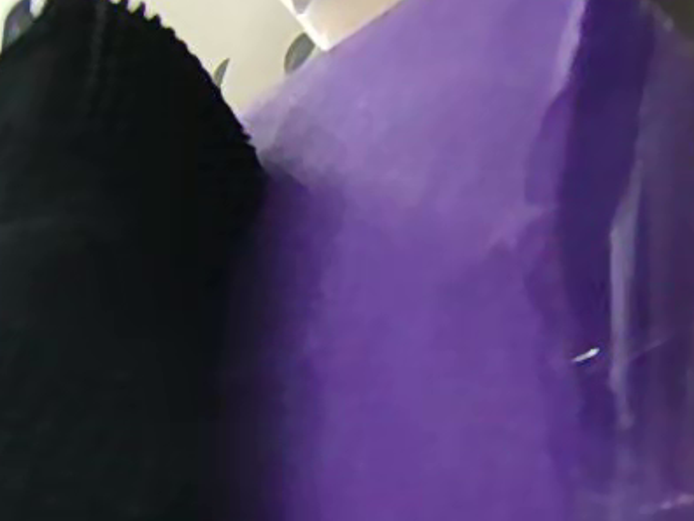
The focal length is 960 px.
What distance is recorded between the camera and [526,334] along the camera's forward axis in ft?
0.206

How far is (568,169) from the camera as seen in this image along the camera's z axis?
6.6 cm

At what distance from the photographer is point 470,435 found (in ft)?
0.208

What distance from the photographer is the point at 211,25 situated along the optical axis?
813mm

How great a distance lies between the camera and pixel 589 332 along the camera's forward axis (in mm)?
61

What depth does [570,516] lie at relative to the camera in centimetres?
5.6

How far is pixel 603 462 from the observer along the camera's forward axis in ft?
0.187

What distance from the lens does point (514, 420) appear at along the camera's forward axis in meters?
0.061
